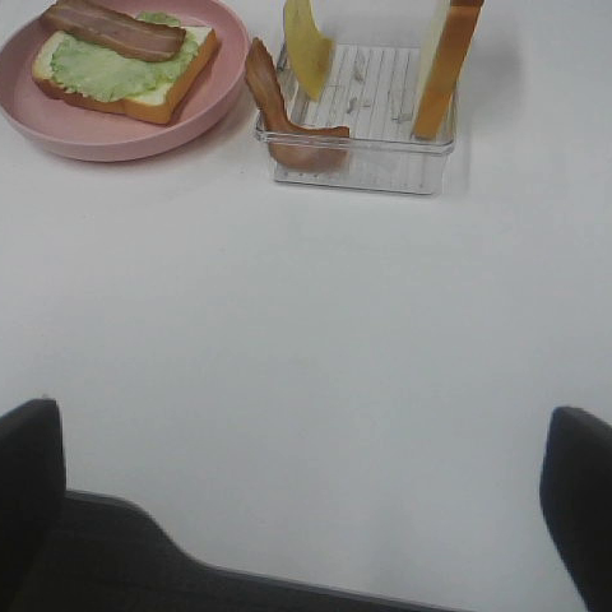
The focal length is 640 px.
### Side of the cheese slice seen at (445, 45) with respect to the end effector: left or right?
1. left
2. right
2

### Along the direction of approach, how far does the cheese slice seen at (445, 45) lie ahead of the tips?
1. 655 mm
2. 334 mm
2

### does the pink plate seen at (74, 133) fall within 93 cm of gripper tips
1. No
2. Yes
2

